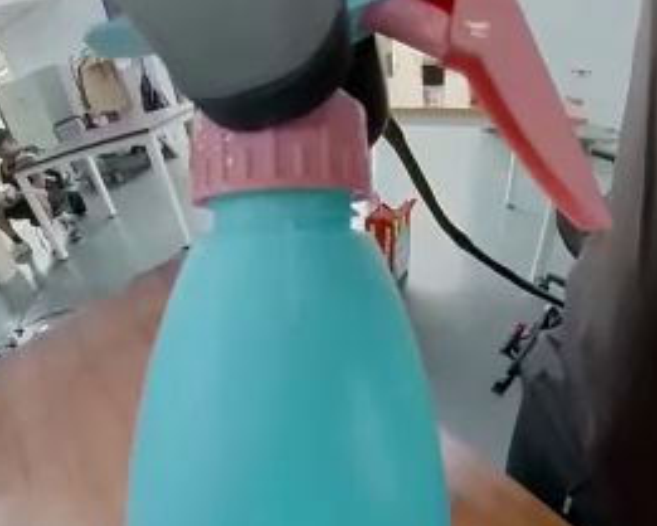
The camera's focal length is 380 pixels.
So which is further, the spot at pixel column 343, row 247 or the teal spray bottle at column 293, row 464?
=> the spot at pixel column 343, row 247
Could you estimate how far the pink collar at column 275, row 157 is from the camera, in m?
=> ~0.083 metres
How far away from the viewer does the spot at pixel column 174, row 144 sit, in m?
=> ~4.017 metres
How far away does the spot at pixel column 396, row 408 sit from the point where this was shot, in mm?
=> ~77 millimetres
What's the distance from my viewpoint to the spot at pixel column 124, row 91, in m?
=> ~3.692 metres
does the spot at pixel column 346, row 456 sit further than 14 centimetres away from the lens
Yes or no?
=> no
